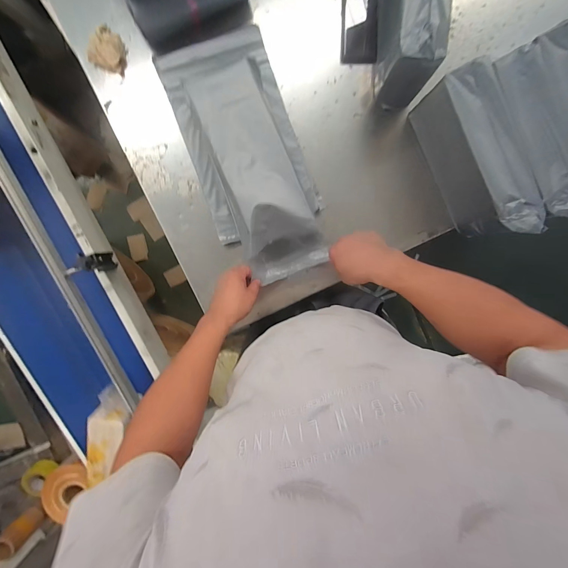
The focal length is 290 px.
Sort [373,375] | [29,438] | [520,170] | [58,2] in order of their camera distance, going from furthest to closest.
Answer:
[29,438] > [58,2] > [520,170] > [373,375]

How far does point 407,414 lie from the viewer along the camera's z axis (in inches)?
8.81

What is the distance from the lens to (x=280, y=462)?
22.4cm

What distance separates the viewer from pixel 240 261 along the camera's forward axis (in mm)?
662

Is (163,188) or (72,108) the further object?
(72,108)

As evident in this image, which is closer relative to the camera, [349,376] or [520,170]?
[349,376]

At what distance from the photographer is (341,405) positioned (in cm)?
25.2

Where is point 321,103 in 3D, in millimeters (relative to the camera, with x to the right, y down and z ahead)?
(83, -398, 647)

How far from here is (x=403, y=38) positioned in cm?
51.8

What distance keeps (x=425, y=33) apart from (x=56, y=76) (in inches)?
60.92

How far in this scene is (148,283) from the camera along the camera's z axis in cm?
129.6

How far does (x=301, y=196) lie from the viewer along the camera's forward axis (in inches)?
22.06

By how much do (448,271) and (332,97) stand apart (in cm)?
47.5

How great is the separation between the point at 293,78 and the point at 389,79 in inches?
8.09

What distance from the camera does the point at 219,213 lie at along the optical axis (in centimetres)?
64.4

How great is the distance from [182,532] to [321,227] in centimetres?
55.9

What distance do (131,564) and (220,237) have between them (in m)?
0.52

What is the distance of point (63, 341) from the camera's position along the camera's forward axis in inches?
33.55

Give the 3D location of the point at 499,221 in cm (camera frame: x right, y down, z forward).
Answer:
(40.5, -11.8, 54.8)

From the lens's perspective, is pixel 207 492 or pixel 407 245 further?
pixel 407 245

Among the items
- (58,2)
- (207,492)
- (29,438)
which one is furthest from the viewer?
(29,438)

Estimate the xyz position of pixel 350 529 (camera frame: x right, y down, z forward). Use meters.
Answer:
(0.039, 0.143, 0.170)

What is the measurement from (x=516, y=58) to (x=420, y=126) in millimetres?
173
